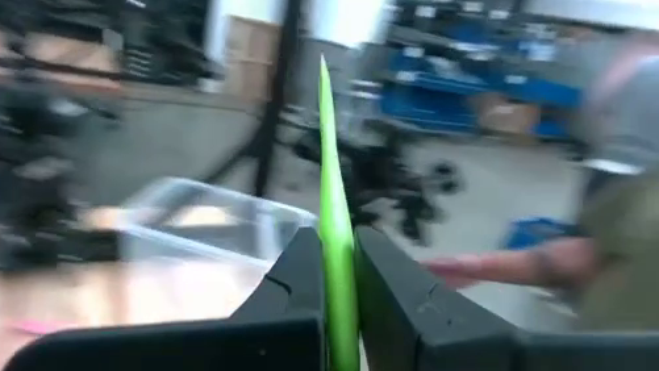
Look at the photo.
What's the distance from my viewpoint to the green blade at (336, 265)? 8 centimeters
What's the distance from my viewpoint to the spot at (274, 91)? 71 centimeters
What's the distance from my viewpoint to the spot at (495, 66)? 530 centimeters
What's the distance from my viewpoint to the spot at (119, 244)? 72 centimeters
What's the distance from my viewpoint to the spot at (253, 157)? 77 centimeters
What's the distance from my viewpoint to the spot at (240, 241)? 73 centimeters
